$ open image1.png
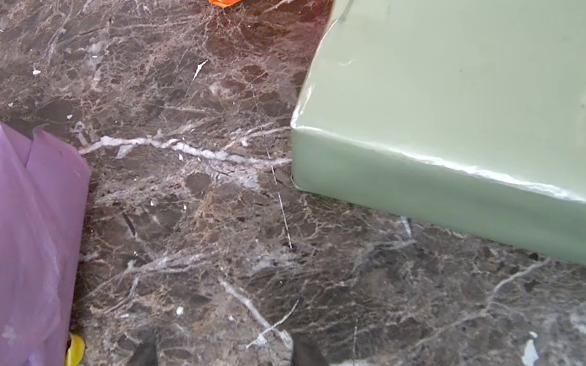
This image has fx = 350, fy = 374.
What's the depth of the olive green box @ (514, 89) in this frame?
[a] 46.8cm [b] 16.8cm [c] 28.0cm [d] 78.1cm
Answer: b
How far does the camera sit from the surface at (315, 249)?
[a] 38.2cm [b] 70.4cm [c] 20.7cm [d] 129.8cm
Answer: c
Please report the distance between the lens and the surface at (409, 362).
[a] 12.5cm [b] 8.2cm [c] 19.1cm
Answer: c
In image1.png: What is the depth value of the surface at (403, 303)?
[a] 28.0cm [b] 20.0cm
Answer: b
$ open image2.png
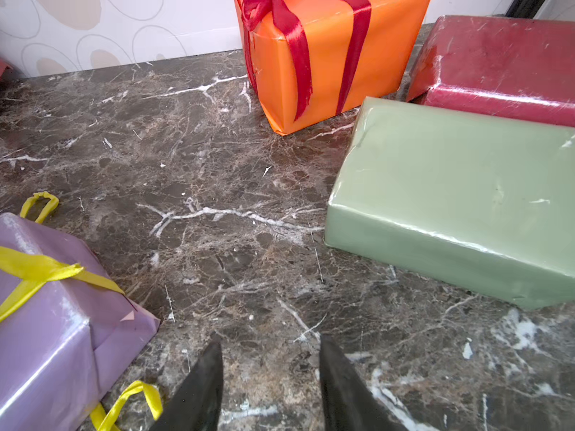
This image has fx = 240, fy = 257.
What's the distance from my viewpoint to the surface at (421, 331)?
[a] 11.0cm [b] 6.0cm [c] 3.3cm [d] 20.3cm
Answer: d
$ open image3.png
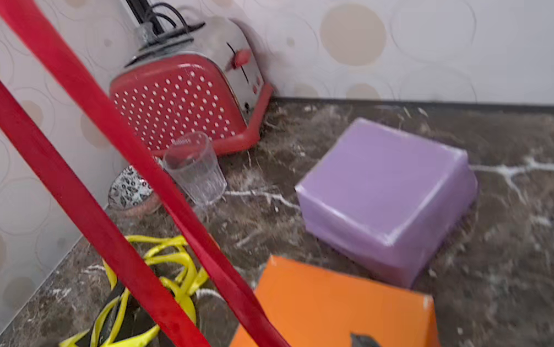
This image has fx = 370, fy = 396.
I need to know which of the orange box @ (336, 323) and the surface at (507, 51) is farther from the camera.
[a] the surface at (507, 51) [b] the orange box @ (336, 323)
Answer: a
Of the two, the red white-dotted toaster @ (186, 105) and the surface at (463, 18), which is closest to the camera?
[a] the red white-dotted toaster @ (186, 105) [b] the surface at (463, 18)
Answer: b
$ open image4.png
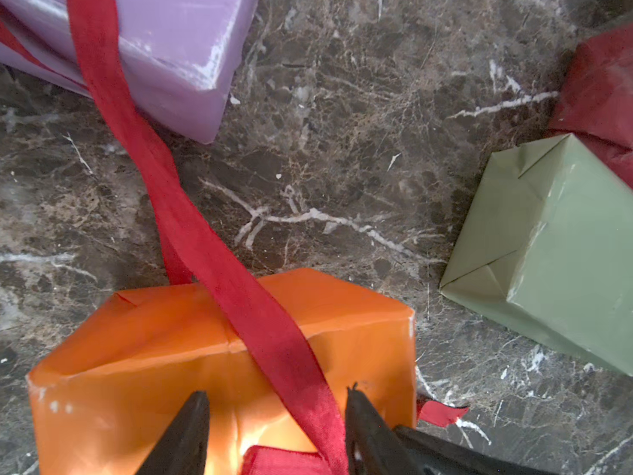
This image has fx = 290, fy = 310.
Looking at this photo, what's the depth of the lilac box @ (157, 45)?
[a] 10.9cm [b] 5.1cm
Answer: a
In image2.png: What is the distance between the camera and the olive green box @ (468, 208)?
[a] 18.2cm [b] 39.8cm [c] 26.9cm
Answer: a
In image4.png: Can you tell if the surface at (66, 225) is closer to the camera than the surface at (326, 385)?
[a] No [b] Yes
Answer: a
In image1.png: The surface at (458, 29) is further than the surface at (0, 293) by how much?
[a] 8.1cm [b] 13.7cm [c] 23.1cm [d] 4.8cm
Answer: d
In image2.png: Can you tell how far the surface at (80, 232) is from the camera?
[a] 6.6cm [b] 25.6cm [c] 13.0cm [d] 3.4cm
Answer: b
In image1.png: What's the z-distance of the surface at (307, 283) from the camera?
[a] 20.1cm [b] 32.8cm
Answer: a
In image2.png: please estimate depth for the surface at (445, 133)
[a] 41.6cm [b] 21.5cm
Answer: b
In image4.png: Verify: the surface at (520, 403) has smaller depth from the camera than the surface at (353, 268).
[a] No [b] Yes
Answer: a
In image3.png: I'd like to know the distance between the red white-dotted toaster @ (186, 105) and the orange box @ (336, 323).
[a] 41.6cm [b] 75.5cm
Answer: a
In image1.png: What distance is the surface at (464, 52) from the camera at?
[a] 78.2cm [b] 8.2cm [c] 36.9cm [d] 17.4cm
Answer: d
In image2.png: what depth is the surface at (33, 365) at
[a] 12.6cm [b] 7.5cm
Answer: a
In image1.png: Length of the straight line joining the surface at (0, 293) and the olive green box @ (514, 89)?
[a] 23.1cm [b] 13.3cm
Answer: a
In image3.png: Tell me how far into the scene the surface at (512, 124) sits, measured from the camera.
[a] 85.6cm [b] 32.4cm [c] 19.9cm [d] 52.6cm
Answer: d
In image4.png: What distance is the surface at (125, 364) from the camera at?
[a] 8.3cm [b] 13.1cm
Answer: a
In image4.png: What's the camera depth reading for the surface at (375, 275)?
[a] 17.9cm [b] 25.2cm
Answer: b
